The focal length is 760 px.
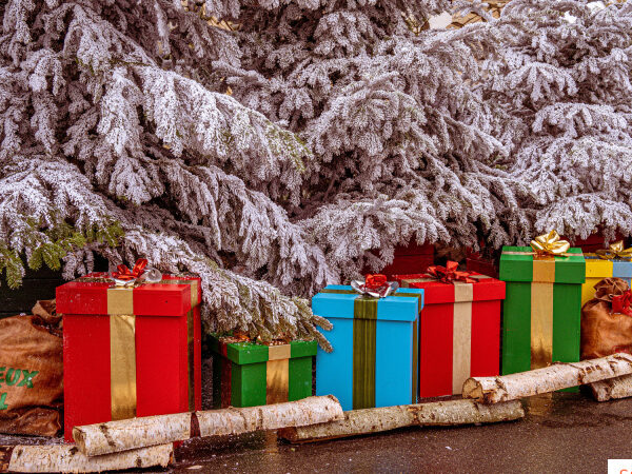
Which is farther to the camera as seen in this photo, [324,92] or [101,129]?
[324,92]

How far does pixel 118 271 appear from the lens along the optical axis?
325cm

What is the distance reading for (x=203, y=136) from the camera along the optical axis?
343 cm

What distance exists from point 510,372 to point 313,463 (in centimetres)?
136

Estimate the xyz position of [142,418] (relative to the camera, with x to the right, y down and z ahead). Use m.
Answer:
(-0.65, 0.69, 2.91)

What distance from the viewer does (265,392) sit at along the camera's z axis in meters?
3.36

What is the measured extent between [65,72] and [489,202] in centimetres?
241

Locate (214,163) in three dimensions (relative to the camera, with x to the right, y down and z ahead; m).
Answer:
(-0.55, -0.40, 4.15)

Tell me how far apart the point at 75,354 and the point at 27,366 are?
0.33m

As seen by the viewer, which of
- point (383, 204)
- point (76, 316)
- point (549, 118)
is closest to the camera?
point (76, 316)

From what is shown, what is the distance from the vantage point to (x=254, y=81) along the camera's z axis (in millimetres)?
4437

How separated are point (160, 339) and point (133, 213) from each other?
99 cm

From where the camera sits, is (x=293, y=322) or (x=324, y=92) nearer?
(x=293, y=322)

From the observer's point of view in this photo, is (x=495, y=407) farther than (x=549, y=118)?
No

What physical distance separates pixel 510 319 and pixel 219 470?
172 cm

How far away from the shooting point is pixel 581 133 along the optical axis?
16.7 feet

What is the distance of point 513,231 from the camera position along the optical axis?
4572mm

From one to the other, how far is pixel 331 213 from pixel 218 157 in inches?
28.7

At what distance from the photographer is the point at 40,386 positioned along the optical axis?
3.30 m

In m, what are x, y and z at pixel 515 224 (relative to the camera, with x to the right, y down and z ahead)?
(1.21, -0.07, 4.56)

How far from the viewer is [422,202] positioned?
4.17 meters

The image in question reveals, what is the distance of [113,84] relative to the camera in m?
3.47

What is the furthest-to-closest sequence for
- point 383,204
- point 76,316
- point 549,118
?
point 549,118
point 383,204
point 76,316
